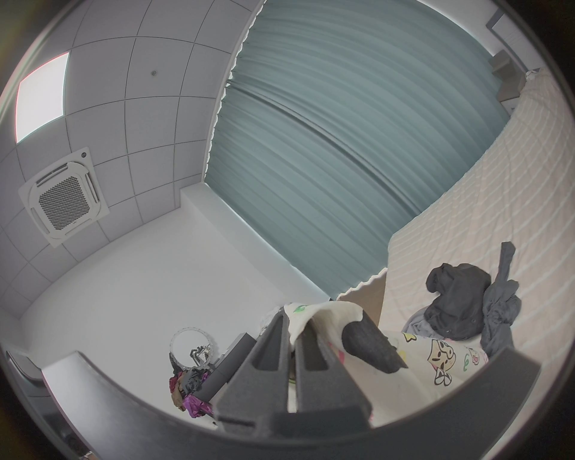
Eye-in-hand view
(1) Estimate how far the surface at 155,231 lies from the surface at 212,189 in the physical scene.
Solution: 4 ft
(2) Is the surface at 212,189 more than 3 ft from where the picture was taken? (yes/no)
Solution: yes
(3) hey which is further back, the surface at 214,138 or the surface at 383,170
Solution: the surface at 214,138
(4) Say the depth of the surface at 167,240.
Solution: 6 ft
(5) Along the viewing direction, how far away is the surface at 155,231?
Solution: 6 ft
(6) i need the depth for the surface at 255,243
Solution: 7 ft
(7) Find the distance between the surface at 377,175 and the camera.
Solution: 4 ft
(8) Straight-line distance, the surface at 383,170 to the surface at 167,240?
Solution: 9 ft
